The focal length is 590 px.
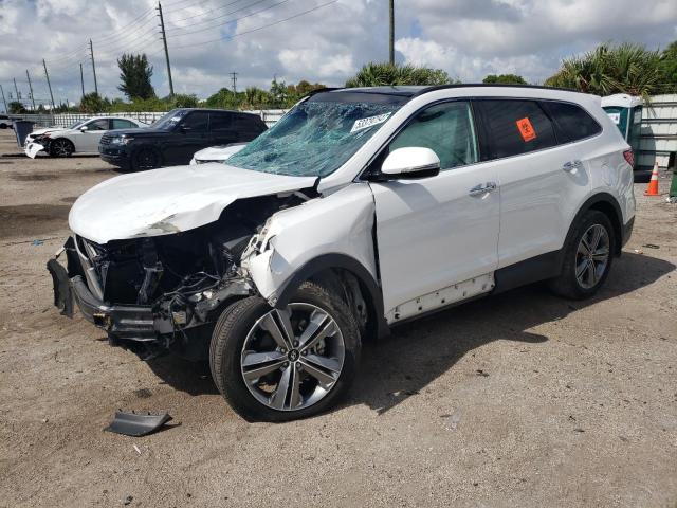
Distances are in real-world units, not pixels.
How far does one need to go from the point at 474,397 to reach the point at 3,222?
809 centimetres

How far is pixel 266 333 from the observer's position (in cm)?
328

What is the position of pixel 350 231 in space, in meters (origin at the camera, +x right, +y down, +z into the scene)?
(0.07, -0.13, 3.39)

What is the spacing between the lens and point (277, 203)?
11.6 ft

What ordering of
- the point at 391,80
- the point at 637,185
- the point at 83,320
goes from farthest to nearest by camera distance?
the point at 391,80 > the point at 637,185 > the point at 83,320

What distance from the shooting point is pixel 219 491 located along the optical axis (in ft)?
9.11

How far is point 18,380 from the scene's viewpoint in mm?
3879

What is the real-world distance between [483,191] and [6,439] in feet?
10.8

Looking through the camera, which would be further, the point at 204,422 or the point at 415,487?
the point at 204,422

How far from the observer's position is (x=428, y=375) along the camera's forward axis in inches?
153

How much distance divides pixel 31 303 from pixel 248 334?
3.15 meters

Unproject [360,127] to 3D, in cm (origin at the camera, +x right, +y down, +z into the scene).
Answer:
(14, -84, 390)

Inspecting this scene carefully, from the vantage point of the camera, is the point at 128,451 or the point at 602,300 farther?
the point at 602,300

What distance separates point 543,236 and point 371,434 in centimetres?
226

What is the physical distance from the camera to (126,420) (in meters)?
3.37

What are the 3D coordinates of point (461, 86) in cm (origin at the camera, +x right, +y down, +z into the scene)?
(88, -120, 421)

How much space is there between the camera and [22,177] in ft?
48.1

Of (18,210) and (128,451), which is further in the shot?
(18,210)

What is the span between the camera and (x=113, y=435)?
10.7ft

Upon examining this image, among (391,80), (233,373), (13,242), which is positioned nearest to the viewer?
(233,373)

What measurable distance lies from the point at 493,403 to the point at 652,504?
1027 mm

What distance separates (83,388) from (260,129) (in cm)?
1300

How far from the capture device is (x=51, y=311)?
507cm
